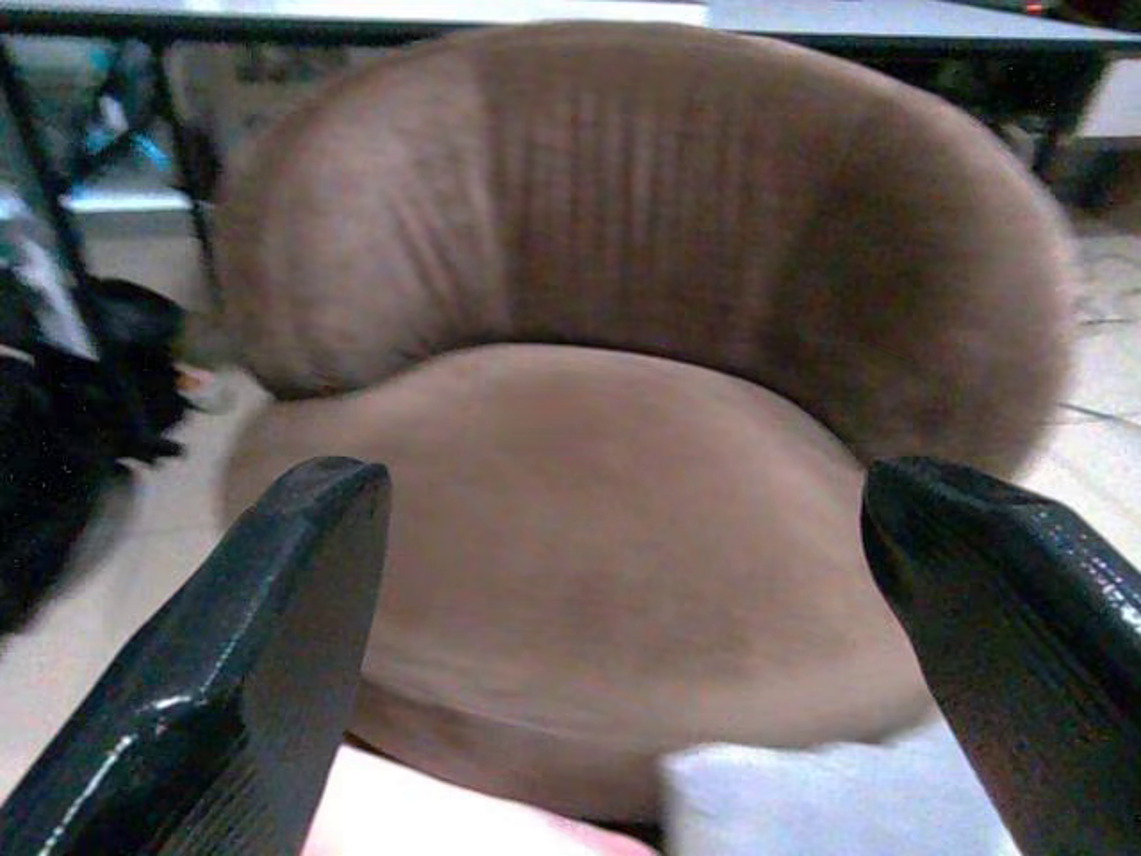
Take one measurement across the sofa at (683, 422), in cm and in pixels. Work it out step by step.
Physical size ≈ 76.1 cm
Edges: (252, 422), (1045, 422)
Apparent size = 1045 − 252 = 793 px
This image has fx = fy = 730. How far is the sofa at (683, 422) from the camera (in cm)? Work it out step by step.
Depth = focal length × physical size / apparent size = 730 × 76.1 / 793 = 70.1 cm
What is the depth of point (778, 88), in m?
0.806
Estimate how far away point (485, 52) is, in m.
0.842
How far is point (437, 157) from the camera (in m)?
0.811
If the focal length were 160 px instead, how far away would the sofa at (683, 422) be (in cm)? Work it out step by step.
Depth = focal length × physical size / apparent size = 160 × 76.1 / 793 = 15.4 cm
